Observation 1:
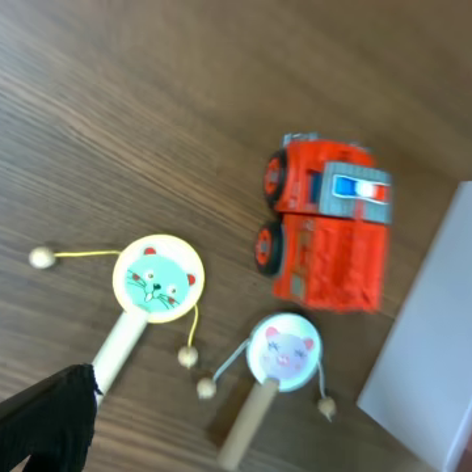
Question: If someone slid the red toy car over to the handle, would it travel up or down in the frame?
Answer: down

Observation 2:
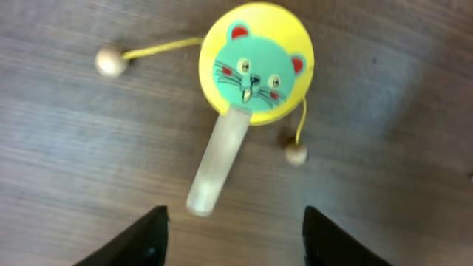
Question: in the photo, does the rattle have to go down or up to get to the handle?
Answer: down

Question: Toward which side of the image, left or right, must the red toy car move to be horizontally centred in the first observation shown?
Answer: left

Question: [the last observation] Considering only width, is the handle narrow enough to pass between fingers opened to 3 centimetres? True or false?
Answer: true

